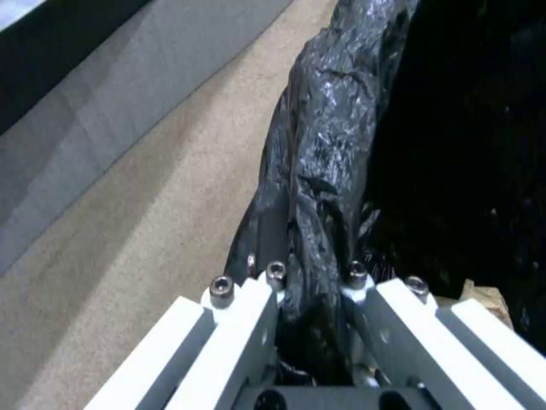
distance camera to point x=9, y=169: 36.6 cm
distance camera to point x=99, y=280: 42.0 cm
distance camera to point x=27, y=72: 28.8 cm
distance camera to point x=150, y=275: 42.7 cm
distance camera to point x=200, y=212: 48.0 cm
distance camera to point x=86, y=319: 39.5 cm
